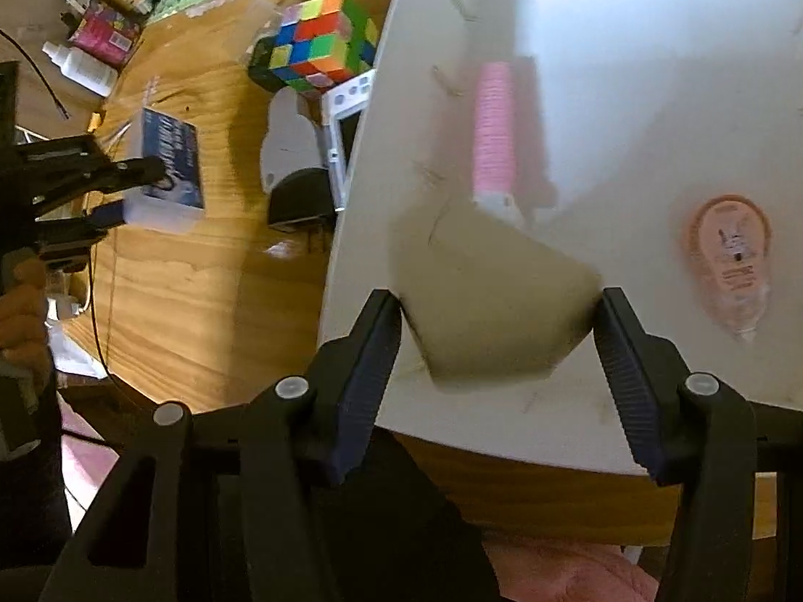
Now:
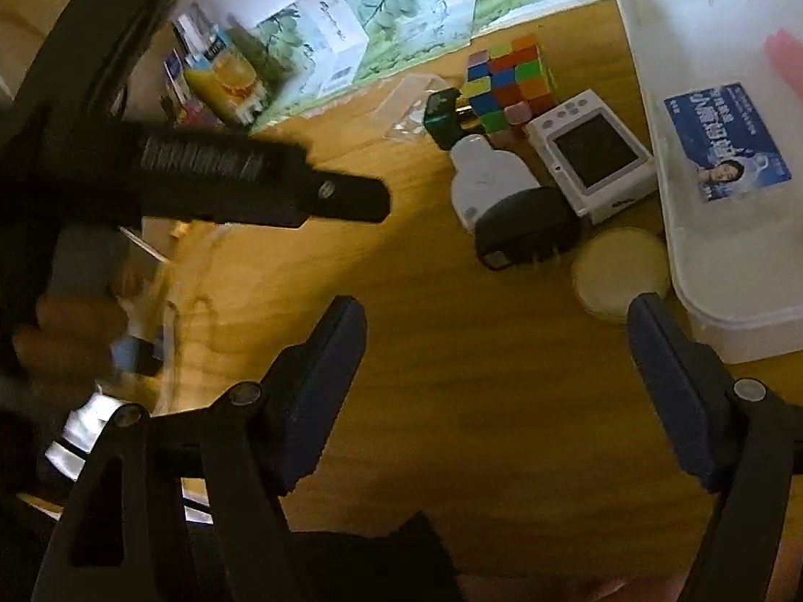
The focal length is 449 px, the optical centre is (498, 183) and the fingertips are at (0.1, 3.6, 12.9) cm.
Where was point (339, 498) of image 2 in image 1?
[172, 382]
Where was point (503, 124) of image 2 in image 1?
[309, 86]
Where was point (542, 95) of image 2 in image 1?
[336, 70]
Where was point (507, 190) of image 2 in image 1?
[297, 163]
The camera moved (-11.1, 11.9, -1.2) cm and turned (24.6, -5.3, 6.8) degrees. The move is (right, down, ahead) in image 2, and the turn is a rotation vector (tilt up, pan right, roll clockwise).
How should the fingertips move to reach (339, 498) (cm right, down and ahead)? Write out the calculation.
Same point in image 1: (172, 382)
Lens distortion: too large to triangulate
Estimated depth ≈ 21.3 cm
Right of the camera ≈ -9.8 cm
Down from the camera ≈ 19.4 cm
From the fingertips = (right, down, depth) - fingertips = (-9.8, 19.4, 21.3) - (0.1, 3.6, 12.9) = (-9.9, 15.8, 8.4) cm
Between the fingers? no
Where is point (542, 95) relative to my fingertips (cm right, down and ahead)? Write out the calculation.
Same point in image 1: (336, 70)
Lens distortion: small
With the camera's turn undone = (336, 70) rotated by (-24.6, 5.3, -6.8) degrees = (382, 283)
Parallax in y = 283 - 95 = 188 px
Pixels from centre = 283 - 183 = 100 px
Depth = (focal length * move down - pixels from centre * move ahead) / parallax = (449 * 11.9 - 100 * (-1.2)) / 188 = (5343.1 - (-120)) / 188 = 5463.1 / 188 = 29.1 cm
Right of the camera = (x - centre x) * depth / focal length = (542 - 498) * 29.1 / 449 = 2.9 cm
Down from the camera = (y - centre y) * depth / focal length = (95 - 183) * 29.1 / 449 = -5.7 cm
From the fingertips = (right, down, depth) - fingertips = (2.9, -5.7, 29.1) - (0.1, 3.6, 12.9) = (2.8, -9.3, 16.2) cm
Between the fingers? no
